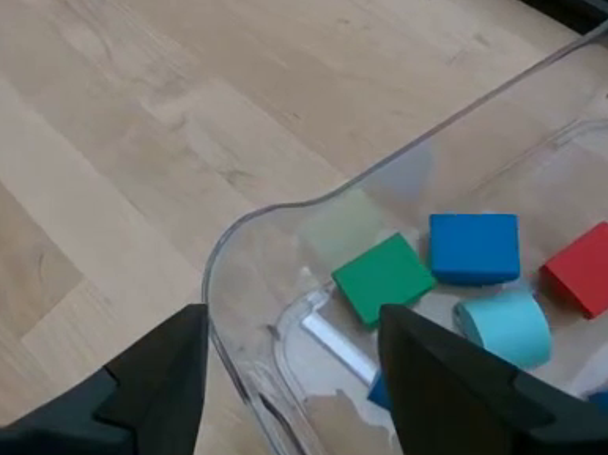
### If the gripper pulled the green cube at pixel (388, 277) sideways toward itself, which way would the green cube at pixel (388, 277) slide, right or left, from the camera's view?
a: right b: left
b

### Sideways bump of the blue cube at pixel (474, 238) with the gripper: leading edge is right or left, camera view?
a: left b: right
b

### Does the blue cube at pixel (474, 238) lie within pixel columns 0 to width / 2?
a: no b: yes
a

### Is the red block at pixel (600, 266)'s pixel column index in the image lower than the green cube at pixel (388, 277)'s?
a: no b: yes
a

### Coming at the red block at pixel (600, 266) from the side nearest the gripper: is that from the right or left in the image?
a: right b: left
b

